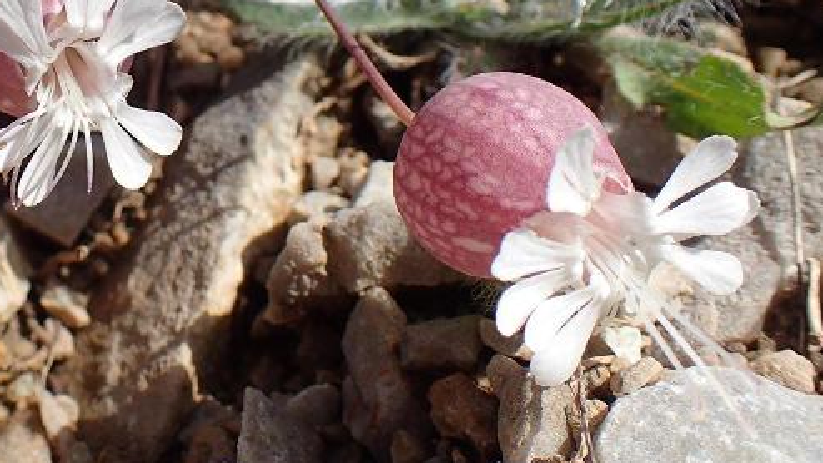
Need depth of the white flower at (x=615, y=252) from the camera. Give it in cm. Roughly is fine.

I'd estimate 11 cm.

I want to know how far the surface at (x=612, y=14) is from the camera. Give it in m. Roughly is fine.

About 0.13 m.

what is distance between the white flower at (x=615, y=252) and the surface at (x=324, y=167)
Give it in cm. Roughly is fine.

Around 3 cm, point to point.

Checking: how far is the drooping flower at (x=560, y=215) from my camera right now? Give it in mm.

The camera is 109 mm from the drooping flower at (x=560, y=215).

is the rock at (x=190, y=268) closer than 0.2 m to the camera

Yes.

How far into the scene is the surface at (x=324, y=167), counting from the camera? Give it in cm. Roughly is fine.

14 cm from the camera.

